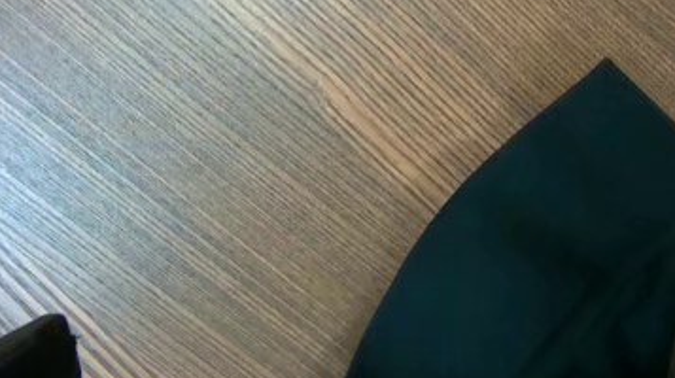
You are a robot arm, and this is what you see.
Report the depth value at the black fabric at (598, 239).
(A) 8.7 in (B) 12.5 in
A
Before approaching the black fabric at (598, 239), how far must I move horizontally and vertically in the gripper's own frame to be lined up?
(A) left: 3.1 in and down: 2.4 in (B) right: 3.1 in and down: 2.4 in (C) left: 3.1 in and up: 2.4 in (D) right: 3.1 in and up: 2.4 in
B
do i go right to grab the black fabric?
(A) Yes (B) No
A
